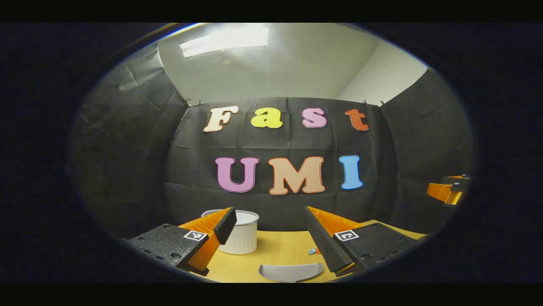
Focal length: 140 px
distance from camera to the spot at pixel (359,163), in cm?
64.1 cm

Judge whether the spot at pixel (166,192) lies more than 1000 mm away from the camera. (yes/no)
No

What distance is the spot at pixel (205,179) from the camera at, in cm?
66.3 cm

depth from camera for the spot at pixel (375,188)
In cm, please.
59.9 cm

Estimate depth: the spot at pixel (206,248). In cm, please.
7.2 cm

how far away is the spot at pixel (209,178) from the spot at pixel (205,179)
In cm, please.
2.5 cm

